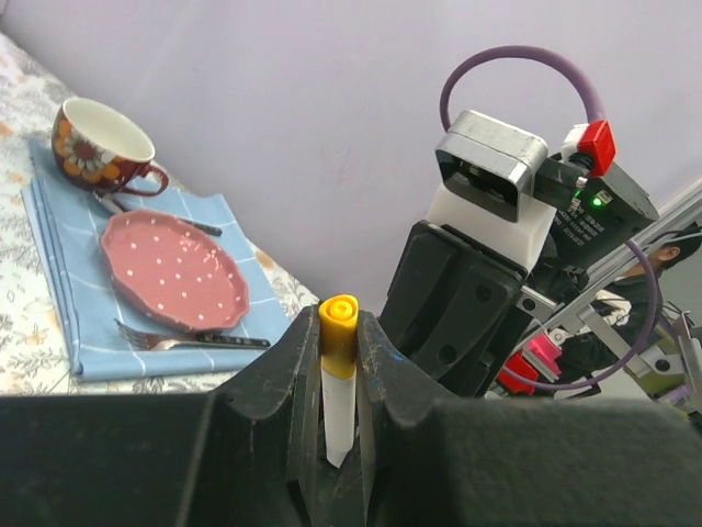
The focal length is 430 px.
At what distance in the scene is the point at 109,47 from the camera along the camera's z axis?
707mm

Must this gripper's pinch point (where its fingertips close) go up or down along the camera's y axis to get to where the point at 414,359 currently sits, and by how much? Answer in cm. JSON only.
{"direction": "down", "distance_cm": 2.6}

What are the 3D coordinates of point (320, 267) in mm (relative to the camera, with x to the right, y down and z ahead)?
(-41, 0, 815)

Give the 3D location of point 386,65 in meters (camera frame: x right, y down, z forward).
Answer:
(0.069, -0.317, 0.672)

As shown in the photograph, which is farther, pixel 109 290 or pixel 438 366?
pixel 109 290

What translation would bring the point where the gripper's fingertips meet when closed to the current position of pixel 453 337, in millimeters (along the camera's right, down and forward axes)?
(52, 14, 48)

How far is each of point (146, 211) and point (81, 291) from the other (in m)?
0.17

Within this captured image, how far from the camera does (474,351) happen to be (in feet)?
0.67

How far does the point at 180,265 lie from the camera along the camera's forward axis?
0.56m

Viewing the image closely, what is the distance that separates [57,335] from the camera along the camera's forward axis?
38.1 centimetres

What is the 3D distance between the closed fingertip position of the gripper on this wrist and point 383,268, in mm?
663

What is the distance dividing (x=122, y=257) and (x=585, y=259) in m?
0.46

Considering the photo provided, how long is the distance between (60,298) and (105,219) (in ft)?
0.51

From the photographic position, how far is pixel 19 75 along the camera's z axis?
2.032 ft

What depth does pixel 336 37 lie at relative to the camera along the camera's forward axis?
2.184 feet

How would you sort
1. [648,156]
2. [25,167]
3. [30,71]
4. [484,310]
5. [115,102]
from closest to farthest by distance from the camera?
[484,310] → [25,167] → [30,71] → [648,156] → [115,102]

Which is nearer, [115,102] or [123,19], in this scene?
[123,19]

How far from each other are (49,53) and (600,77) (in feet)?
2.94

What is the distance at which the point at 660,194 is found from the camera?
705mm

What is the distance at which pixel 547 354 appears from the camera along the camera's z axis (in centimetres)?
147.7

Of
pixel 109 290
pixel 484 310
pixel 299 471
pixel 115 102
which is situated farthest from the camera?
pixel 115 102

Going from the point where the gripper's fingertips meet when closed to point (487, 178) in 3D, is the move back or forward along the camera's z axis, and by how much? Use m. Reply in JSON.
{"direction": "forward", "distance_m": 0.031}

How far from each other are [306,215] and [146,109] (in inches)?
12.99

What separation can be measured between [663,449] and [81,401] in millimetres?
44

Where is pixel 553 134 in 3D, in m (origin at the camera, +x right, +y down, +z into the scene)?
(0.340, -0.214, 0.688)

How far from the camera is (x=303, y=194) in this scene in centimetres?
76.6

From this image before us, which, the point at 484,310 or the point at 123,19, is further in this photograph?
the point at 123,19
